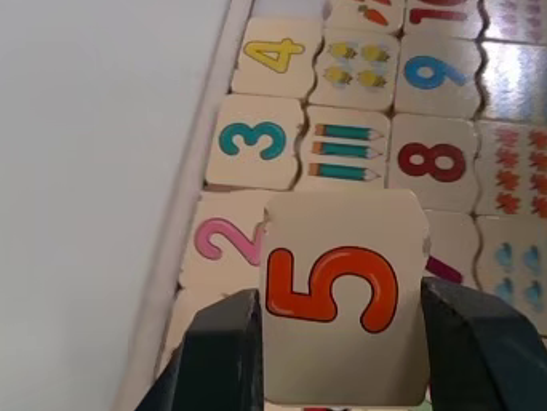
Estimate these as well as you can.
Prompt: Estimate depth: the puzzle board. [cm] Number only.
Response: 23.7

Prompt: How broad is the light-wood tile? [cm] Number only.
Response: 2.5

